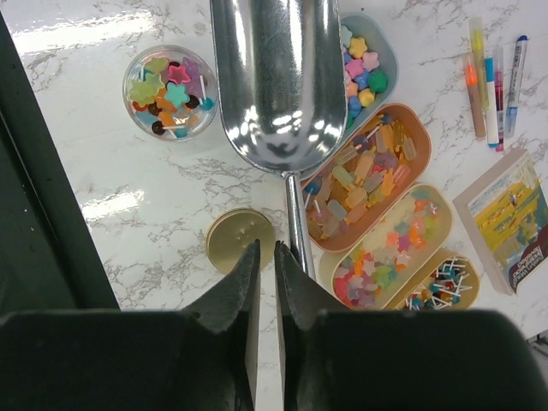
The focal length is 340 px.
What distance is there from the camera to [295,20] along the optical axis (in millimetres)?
145

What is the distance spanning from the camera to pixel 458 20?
424mm

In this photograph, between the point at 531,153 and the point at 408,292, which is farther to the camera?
the point at 531,153

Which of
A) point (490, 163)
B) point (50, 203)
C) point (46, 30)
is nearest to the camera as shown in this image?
point (46, 30)

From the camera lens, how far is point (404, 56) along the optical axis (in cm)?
41.4

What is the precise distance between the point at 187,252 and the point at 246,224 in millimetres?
75

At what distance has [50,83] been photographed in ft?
1.03

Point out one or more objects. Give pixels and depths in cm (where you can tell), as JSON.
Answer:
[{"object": "glass jar", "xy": [169, 90]}, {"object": "gold lid", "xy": [241, 241]}, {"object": "book", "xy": [509, 218], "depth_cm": 49.7}, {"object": "pens", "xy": [492, 77], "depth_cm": 44.5}]

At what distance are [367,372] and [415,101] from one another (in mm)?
464

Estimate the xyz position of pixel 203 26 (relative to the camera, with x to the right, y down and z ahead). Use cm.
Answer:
(-7.1, -18.5, 34.2)

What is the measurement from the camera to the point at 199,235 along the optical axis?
39.1 centimetres

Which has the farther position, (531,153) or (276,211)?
(531,153)

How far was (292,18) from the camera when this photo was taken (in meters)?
0.14

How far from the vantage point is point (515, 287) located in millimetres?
529

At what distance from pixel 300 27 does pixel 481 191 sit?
435mm

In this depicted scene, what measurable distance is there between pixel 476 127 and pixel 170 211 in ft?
1.40

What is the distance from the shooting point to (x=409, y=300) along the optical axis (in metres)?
0.49

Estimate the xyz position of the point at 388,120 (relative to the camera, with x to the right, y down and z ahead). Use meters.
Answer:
(0.142, -0.105, 0.408)
